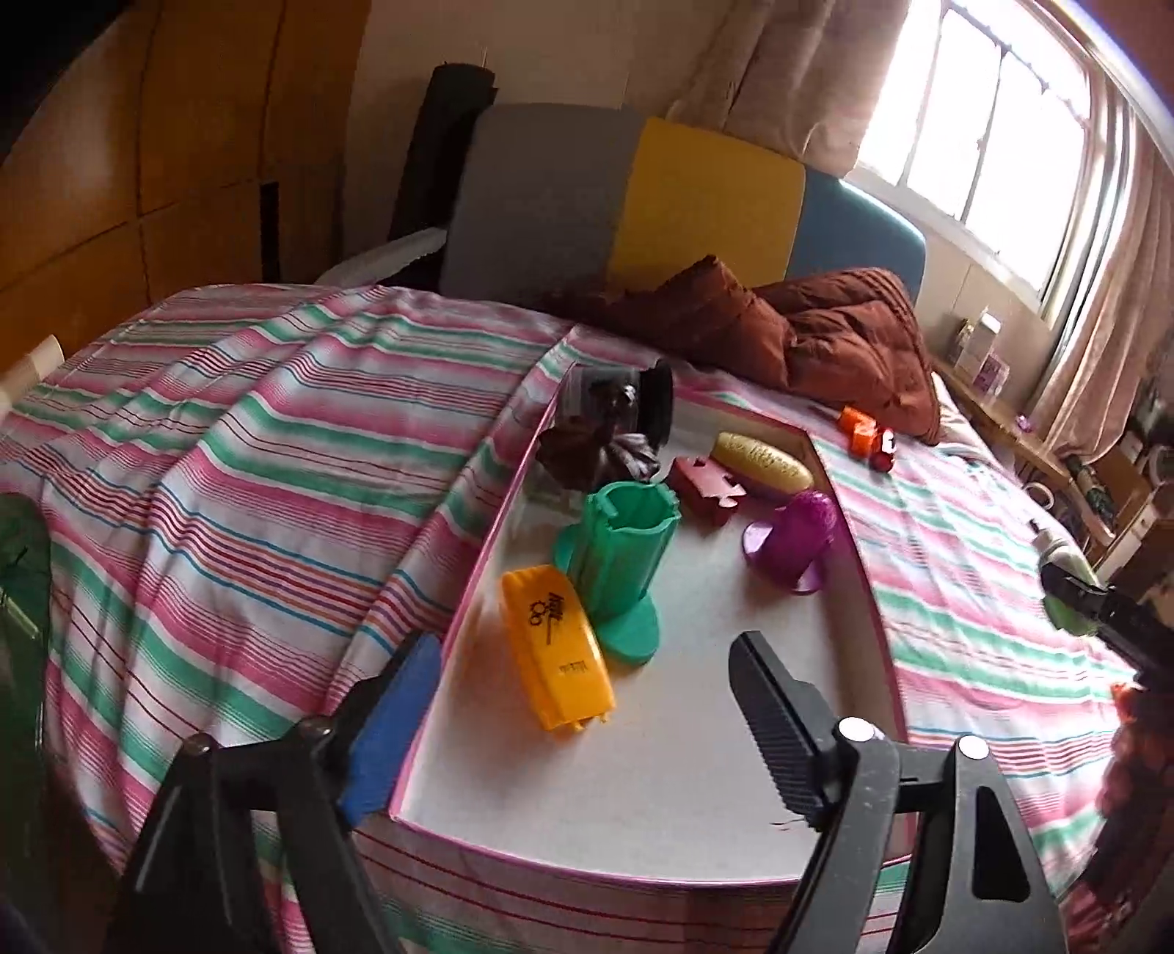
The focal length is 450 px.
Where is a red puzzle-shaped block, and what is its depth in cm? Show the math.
Pixel: (706, 488)
Opposite edges: (672, 463), (736, 509)
Size in the image = √((736 - 672)² + (509 - 463)²) = 79 px
Actual size ≈ 4.8 cm
Distance = focal length × actual size / size in the image = 450 × 4.8 / 79 = 27.3 cm
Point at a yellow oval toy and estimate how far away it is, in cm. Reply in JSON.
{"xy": [552, 637], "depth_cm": 15.1}
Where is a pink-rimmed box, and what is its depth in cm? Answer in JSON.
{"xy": [662, 793], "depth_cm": 14.1}
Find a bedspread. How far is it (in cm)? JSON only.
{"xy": [266, 478], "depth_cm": 22.4}
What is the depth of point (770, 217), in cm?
75.7
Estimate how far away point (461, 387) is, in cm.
32.1
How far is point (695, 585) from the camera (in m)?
0.220
